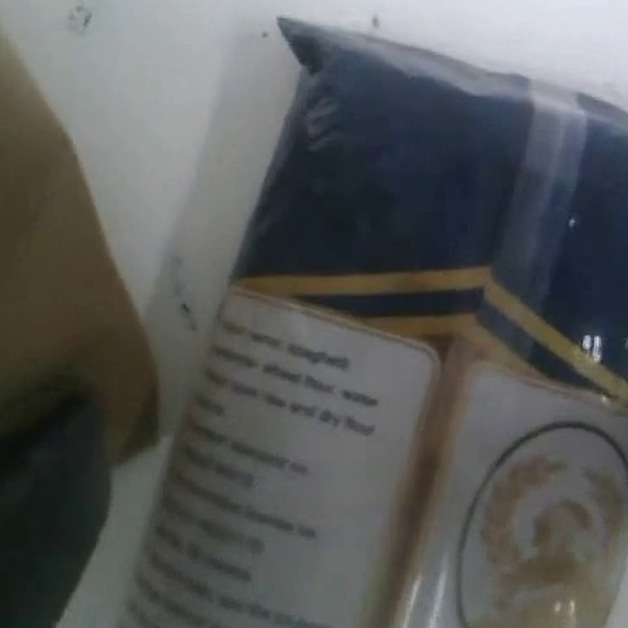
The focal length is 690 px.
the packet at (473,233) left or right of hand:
Right
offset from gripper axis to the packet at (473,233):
Right by 15 millimetres and up by 37 millimetres
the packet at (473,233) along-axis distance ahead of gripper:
10 millimetres
